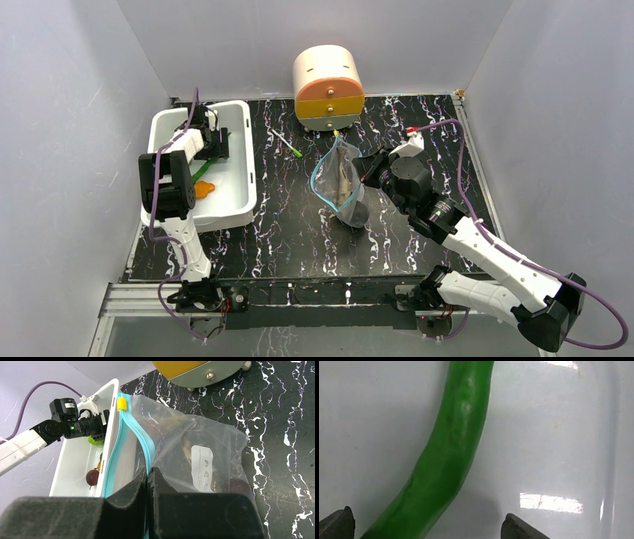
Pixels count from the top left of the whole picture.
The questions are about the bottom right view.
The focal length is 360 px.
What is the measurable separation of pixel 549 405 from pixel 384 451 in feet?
0.224

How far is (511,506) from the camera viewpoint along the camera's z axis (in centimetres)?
15.5

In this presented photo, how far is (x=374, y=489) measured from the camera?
14.8 cm

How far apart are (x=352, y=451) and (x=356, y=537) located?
4.0 cm

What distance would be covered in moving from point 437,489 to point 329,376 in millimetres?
61

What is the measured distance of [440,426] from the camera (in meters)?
0.128

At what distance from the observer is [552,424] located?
148 millimetres

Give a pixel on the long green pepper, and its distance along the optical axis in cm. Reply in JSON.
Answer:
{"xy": [449, 439], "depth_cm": 12.7}

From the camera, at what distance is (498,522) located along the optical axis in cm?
15.7

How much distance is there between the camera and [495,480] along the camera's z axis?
15.2 centimetres

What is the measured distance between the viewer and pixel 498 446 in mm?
148

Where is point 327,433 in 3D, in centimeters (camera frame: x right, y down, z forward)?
(-6.1, -0.7, 13.9)

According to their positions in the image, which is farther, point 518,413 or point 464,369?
point 518,413

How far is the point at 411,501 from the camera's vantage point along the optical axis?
0.425ft

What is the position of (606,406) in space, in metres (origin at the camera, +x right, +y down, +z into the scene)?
(0.050, -0.017, 0.148)

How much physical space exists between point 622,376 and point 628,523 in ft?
0.208

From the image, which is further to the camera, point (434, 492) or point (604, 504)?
point (604, 504)
